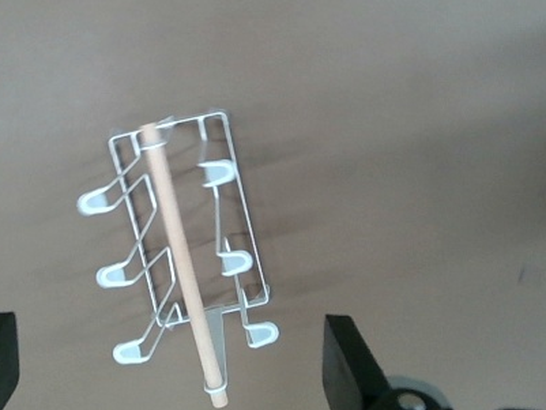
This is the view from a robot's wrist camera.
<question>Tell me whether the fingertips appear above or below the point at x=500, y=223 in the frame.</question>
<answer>Below.</answer>
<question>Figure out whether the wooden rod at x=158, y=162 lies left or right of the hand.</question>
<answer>Left.</answer>
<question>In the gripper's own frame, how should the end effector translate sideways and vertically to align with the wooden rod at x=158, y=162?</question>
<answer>Left: 2.5 centimetres; up: 2.7 centimetres.</answer>
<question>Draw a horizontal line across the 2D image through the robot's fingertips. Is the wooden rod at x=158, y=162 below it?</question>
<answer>No.</answer>
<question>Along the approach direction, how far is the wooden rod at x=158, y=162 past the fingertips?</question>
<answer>26.0 centimetres.</answer>
